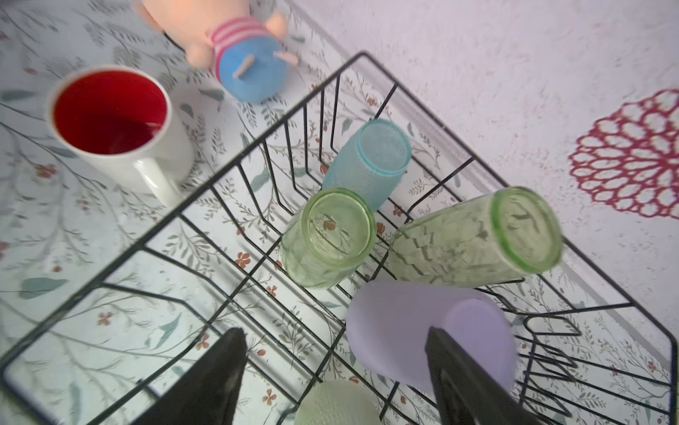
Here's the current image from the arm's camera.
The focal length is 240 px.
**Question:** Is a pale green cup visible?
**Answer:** yes

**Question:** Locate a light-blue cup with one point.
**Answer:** (371, 161)

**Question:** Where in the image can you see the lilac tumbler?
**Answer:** (411, 327)

